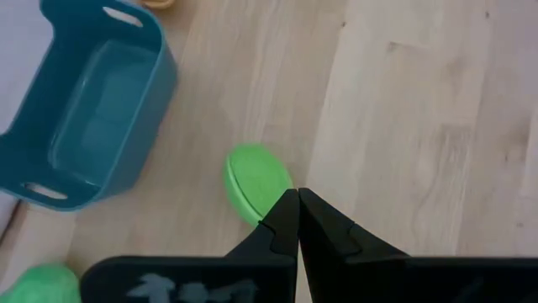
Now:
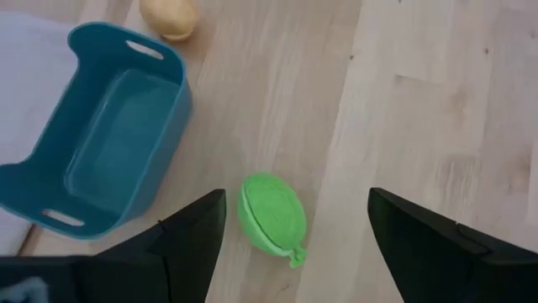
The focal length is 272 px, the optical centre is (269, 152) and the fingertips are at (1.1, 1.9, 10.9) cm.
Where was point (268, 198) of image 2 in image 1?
[254, 170]
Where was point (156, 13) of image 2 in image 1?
out of view
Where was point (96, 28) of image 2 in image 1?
out of view
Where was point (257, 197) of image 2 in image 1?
[243, 168]
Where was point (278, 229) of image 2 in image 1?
[265, 201]
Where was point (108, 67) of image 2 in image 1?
[87, 38]
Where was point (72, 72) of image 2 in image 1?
[48, 42]
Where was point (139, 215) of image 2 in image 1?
[126, 189]
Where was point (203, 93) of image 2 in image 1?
[189, 65]
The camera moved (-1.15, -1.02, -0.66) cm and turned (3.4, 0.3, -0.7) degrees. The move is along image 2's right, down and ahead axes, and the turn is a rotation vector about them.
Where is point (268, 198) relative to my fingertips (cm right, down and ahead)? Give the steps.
Match in image 1: (254, 170)
Lens distortion: small
With the camera's turn undone = (254, 170) rotated by (-3.4, -0.3, 0.7) degrees = (252, 186)
Shift in x = 252 − 268 = -16 px
Pixels from centre = 252 − 269 = -17 px
Depth = (focal length × move right − pixels from centre × move ahead) / shift = (272 × (-1.15) − (-17) × (-0.66)) / (-16) = (-312.8 − 11.22) / (-16) = -324.02 / (-16) = 20.3 cm
Right of the camera = (x − centre x) × depth / focal length = (268 − 269) × 20.3 / 272 = -0.1 cm
Down from the camera = (y − centre y) × depth / focal length = (198 − 152) × 20.3 / 272 = 3.4 cm
Offset = (right, down, depth) − fingertips = (-0.1, 3.4, 20.3) − (1.1, 1.9, 10.9) = (-1.2, 1.5, 9.4) cm
Between the fingers? no
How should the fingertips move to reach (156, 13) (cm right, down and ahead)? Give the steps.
Match in image 1: out of view, so can't triangulate
Depth by eye ≈ 23.6 cm
Right of the camera ≈ -9.9 cm
Down from the camera ≈ -12.2 cm
Offset = (right, down, depth) − fingertips = (-9.9, -12.2, 23.6) − (1.1, 1.9, 10.9) = (-11.0, -14.1, 12.7) cm
Between the fingers? no
